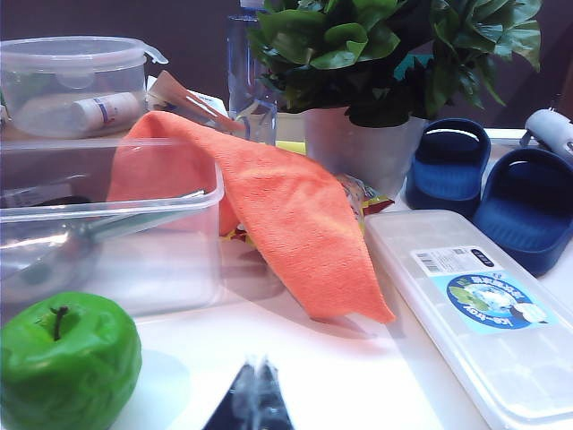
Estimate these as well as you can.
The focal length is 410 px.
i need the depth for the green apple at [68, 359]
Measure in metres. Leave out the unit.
0.207
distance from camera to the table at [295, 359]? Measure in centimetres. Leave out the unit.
29.6
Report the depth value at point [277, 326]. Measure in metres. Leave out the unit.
0.324
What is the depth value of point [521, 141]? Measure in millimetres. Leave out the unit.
679
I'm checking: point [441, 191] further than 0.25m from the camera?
Yes
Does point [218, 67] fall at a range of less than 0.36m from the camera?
No
